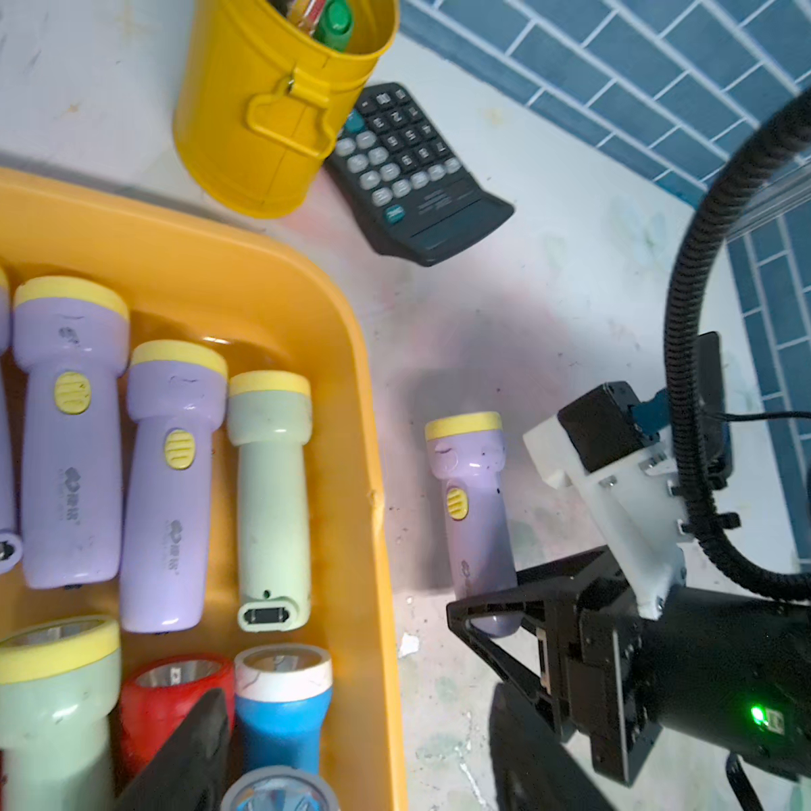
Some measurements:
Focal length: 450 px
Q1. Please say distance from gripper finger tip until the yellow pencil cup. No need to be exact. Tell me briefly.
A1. Something like 24 centimeters.

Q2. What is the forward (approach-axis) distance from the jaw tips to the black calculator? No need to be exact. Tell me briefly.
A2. Roughly 31 centimeters.

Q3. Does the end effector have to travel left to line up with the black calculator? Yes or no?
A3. no

